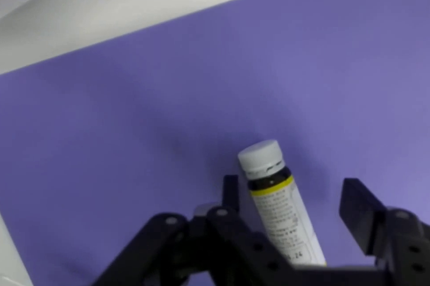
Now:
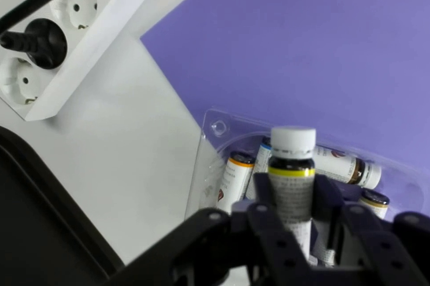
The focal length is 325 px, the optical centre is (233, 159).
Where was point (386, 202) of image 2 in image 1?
out of view
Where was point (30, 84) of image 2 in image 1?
out of view
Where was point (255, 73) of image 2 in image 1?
[121, 200]
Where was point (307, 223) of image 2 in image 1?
moved
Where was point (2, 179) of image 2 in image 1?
out of view
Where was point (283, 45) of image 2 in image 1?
[171, 177]
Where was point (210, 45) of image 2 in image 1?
[62, 140]
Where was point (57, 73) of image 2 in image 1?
out of view
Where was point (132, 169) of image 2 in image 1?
out of view
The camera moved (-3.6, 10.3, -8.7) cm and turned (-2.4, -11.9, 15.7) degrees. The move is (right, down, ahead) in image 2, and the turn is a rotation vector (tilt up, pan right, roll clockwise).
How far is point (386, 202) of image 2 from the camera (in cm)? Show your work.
Match in image 1: out of view, so can't triangulate
Estimated depth ≈ 27.6 cm
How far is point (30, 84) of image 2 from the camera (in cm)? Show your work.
Match in image 1: out of view, so can't triangulate
Estimated depth ≈ 29.7 cm
